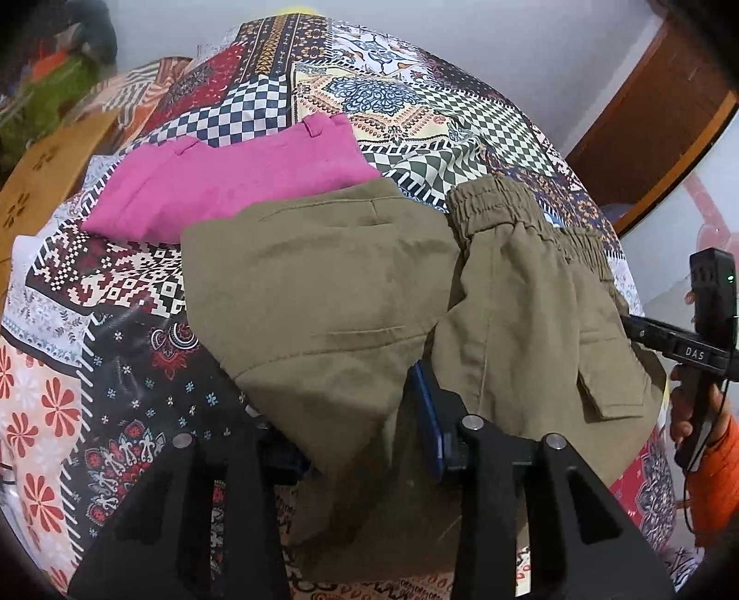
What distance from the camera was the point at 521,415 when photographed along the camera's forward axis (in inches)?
3.90

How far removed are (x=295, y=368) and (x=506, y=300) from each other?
0.10 m

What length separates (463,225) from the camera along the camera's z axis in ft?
0.54

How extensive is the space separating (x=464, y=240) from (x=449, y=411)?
0.355 feet

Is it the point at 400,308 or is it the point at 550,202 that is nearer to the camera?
the point at 400,308

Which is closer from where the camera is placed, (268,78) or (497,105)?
(268,78)

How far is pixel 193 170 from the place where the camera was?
20.5 cm

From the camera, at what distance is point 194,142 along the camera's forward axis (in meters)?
0.24

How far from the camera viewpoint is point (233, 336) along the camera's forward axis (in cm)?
10.2

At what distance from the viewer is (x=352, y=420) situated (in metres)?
0.10

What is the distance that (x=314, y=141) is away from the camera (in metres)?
0.24

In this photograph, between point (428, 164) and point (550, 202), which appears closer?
point (428, 164)

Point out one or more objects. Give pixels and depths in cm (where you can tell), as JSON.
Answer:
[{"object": "wooden board", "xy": [42, 176]}, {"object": "orange sleeve", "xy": [711, 471]}, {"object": "patchwork bedspread", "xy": [139, 296], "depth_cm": 13.8}]

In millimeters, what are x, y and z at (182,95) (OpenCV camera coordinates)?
(-282, -300, 270)

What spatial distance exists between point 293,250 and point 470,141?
24.5cm

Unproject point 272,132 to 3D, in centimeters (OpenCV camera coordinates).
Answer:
(-11.6, -19.4, 28.0)

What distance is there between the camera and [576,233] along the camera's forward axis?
19.8cm

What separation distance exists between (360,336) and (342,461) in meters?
0.05
